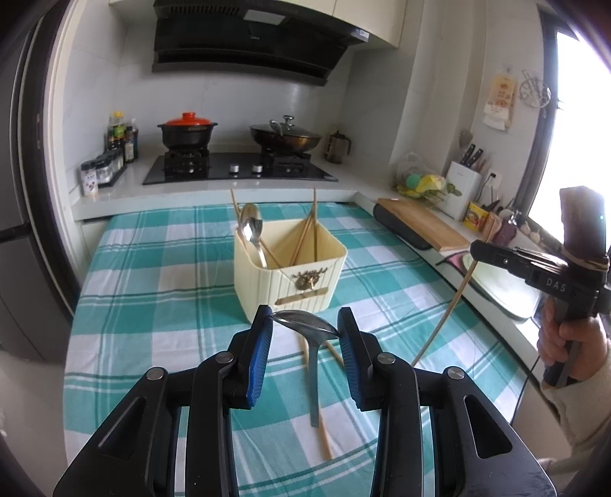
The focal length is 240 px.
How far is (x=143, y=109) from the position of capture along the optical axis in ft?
2.39

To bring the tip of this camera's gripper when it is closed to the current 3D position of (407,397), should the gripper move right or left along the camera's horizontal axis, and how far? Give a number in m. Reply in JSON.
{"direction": "right", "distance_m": 0.031}

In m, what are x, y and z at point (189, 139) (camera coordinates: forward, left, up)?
(0.674, 0.391, 0.390)

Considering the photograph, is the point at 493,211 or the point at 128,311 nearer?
the point at 128,311

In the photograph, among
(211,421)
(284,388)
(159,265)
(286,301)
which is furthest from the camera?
(159,265)

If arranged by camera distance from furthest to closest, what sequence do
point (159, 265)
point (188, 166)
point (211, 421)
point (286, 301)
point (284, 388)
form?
point (188, 166)
point (159, 265)
point (286, 301)
point (284, 388)
point (211, 421)

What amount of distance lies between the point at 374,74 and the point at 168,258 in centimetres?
115.0

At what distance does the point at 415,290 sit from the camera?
0.49 m

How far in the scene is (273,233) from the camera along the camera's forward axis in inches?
15.49

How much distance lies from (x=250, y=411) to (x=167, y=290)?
0.25 metres

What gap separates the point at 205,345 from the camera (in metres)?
0.30

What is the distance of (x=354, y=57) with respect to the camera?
0.94 meters

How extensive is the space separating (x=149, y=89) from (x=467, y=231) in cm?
147.9

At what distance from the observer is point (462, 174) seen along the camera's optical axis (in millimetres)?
774

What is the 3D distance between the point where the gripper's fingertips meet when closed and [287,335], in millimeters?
234

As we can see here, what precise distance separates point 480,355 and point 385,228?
0.49m

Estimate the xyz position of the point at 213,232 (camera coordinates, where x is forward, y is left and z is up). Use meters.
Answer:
(0.534, 0.214, 0.050)

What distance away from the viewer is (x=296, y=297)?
0.34m

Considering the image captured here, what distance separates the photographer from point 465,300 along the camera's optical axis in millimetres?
493

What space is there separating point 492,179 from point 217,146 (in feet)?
4.19

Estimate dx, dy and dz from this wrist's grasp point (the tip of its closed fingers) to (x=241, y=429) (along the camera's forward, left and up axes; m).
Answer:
(0.083, 0.072, -0.170)

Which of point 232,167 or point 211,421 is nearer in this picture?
point 211,421

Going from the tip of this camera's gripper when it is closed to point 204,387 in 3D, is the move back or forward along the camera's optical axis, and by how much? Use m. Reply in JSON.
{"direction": "back", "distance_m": 0.070}

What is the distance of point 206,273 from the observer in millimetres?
419

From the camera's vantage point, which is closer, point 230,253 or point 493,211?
point 230,253

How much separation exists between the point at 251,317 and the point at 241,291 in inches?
1.73

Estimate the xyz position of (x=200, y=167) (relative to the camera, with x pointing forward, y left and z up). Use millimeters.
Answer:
(732, 360, 300)
